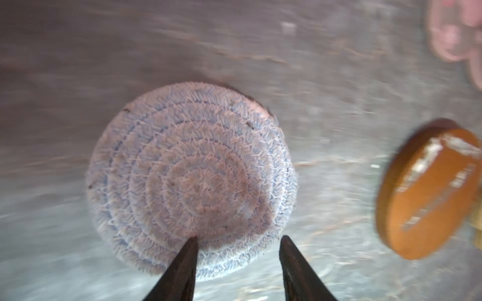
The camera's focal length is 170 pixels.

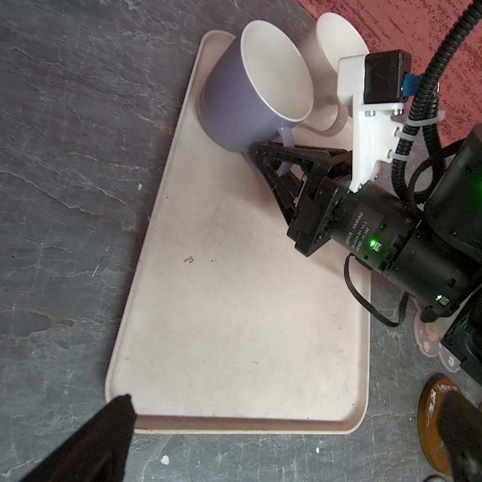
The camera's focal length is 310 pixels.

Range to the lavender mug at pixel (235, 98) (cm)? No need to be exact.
28
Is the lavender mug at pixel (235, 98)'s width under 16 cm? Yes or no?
yes
